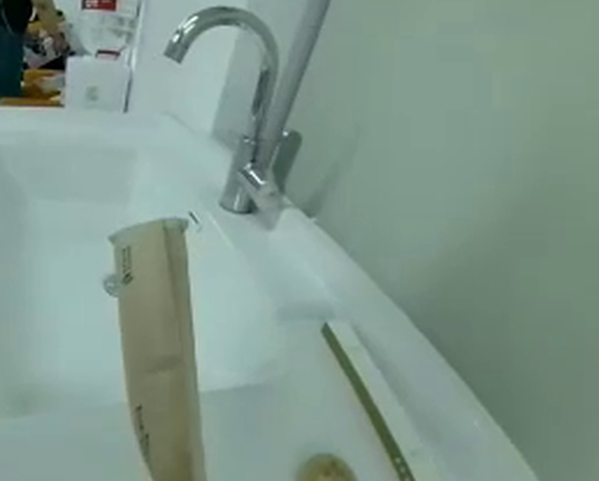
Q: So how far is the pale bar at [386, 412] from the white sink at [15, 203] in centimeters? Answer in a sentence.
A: I'd say 66.0 cm.
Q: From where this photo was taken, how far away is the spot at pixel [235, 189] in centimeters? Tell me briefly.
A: Around 51.6 cm.
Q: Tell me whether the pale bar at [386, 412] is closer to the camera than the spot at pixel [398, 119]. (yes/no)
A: yes
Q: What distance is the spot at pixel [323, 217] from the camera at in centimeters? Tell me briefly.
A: 68.0 cm, roughly.
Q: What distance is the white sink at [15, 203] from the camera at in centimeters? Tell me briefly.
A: 51.1 cm, roughly.
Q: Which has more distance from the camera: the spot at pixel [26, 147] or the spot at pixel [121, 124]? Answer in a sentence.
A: The farther one is the spot at pixel [121, 124].
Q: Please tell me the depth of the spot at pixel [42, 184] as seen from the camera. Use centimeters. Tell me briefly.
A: Maybe 56.8 cm.
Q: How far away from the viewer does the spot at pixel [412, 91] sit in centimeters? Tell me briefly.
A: Around 53.7 cm.
